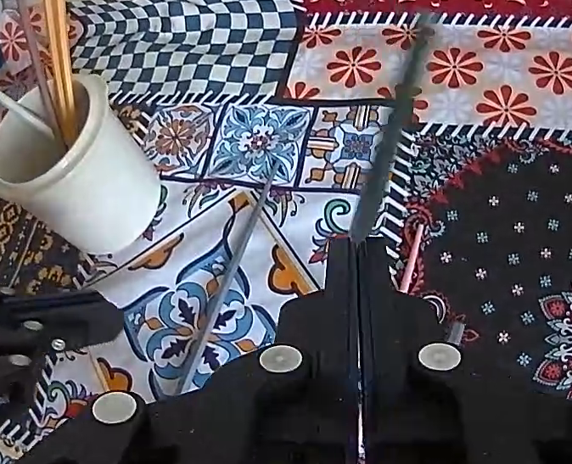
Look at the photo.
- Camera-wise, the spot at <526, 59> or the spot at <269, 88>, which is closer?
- The spot at <526, 59>
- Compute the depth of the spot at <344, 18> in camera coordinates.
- About 38.3 cm
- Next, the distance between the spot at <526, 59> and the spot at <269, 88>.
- About 19.0 cm
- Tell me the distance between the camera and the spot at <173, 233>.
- About 34.7 cm
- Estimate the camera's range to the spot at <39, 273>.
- About 36.2 cm
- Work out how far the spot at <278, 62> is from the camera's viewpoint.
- About 38.7 cm
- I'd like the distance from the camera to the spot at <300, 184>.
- About 33.6 cm
